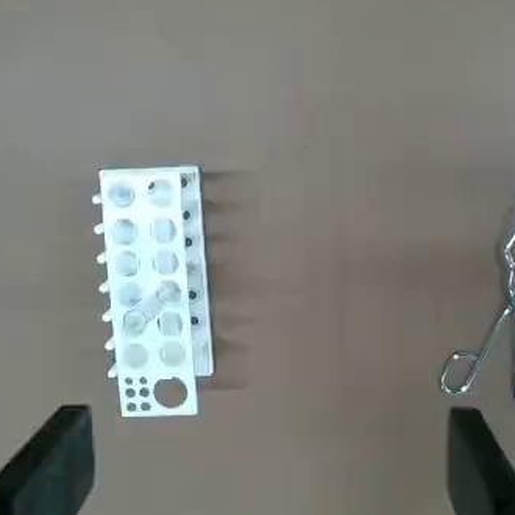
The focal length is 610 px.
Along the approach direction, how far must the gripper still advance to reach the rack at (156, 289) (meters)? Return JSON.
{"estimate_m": 0.372}
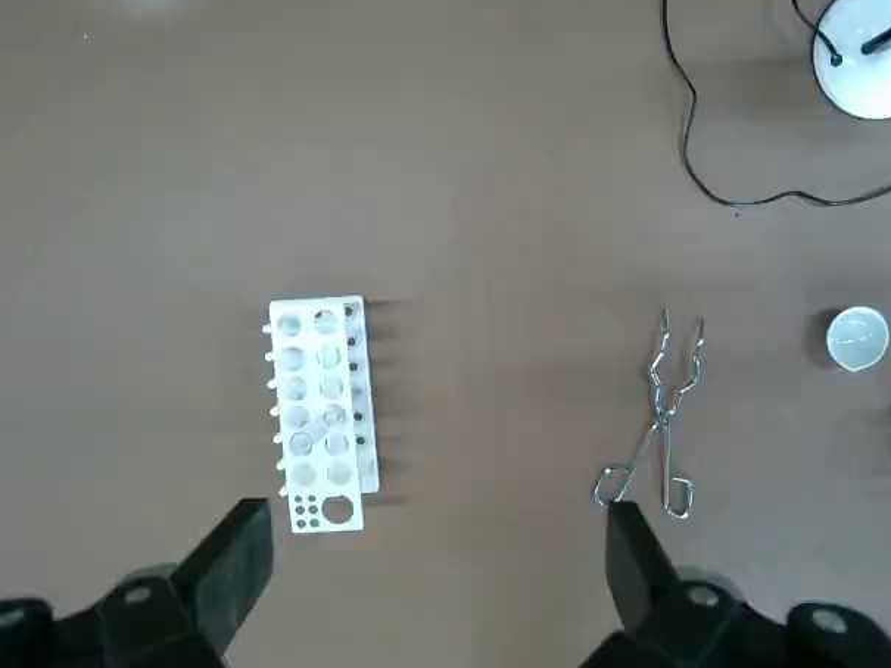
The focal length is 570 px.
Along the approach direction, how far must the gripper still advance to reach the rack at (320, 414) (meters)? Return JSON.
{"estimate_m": 0.372}
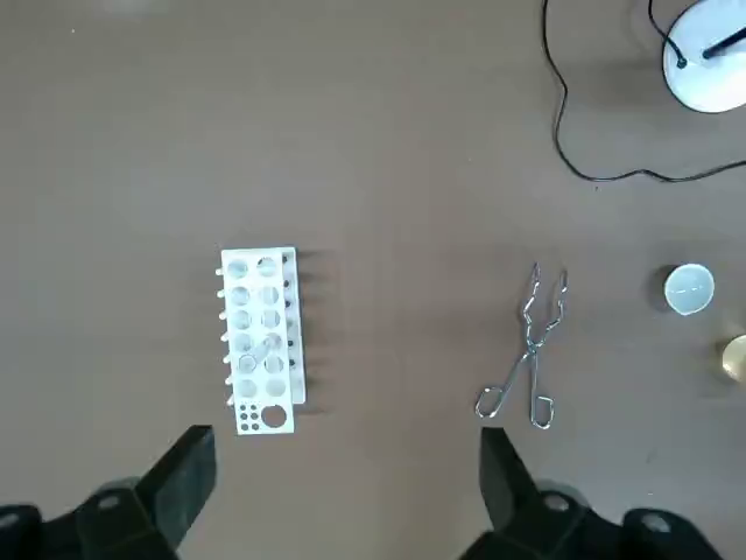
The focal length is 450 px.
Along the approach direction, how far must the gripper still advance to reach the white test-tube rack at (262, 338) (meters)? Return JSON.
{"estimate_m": 0.372}
